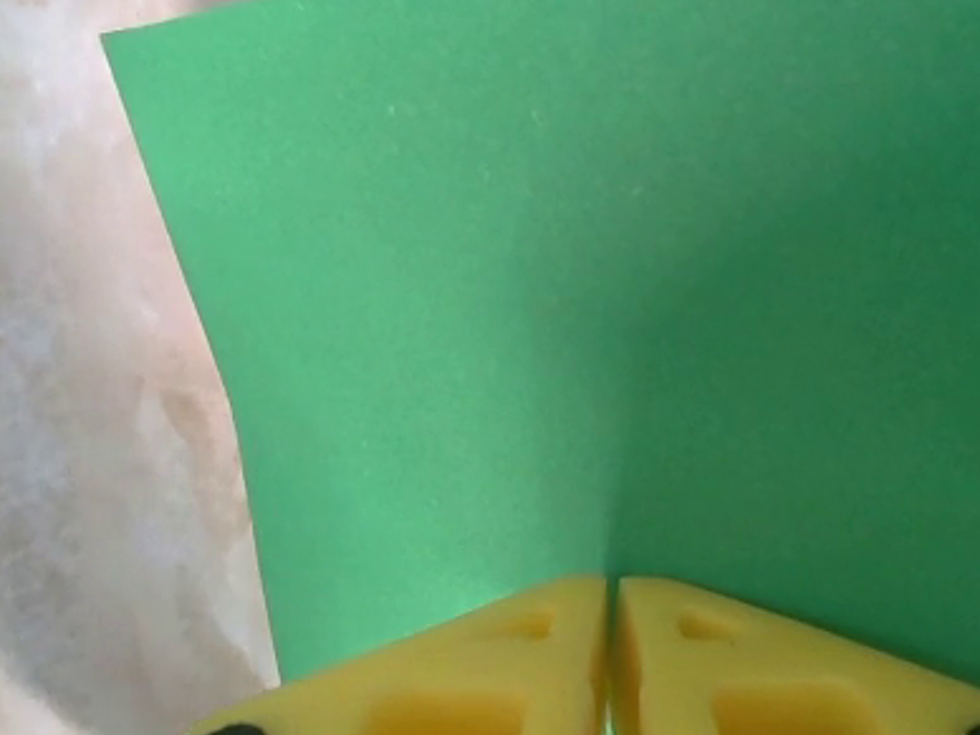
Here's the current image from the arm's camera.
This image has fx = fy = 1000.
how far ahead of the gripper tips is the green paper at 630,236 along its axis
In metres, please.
0.006 metres ahead.
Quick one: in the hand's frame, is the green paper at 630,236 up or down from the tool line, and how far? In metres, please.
Move 0.037 metres up.
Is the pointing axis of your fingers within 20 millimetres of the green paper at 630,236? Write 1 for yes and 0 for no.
0
